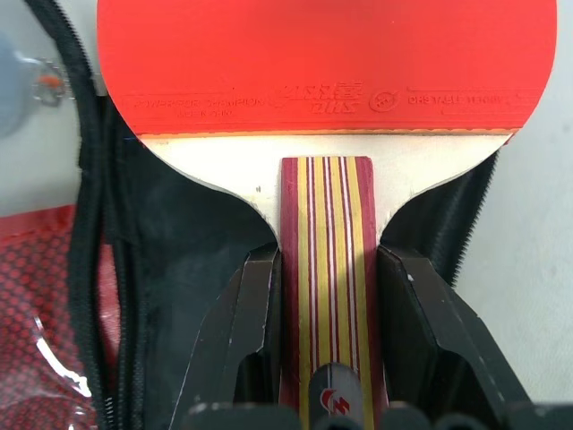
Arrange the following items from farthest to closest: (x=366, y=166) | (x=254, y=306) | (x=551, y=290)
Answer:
(x=551, y=290), (x=366, y=166), (x=254, y=306)

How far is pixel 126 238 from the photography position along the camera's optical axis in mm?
154

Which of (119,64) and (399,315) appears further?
(119,64)

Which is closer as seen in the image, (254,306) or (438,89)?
(254,306)

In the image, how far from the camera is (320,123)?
9.8 cm

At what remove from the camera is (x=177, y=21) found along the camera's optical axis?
98mm

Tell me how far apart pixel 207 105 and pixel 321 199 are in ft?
0.142

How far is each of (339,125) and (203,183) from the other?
4.2 cm

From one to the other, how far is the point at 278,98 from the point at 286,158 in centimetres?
1.7

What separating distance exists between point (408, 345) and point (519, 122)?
7.5 cm

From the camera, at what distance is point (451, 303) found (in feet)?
0.215

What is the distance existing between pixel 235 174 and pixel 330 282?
4.0 centimetres

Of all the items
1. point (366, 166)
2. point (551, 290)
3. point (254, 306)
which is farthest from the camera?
point (551, 290)

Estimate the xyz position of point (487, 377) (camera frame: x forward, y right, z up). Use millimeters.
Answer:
(55, 32, -26)

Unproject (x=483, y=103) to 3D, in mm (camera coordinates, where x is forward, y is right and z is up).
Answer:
(99, 57, 31)

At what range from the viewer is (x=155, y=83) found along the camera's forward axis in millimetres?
101

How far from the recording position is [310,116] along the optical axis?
99 millimetres

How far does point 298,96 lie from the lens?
9.9 centimetres

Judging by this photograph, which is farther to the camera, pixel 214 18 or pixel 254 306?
pixel 214 18

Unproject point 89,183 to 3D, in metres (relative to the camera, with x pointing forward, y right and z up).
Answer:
(0.158, -0.087, 0.014)

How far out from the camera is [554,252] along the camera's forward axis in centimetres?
14.3

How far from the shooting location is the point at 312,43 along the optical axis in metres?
0.099

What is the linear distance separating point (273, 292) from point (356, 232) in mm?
27
